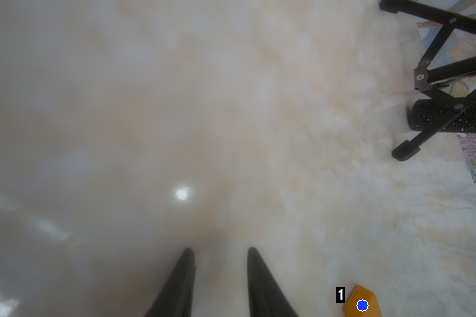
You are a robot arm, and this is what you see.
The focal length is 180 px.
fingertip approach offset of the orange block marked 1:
0.022 meters.
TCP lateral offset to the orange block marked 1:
0.119 meters right.
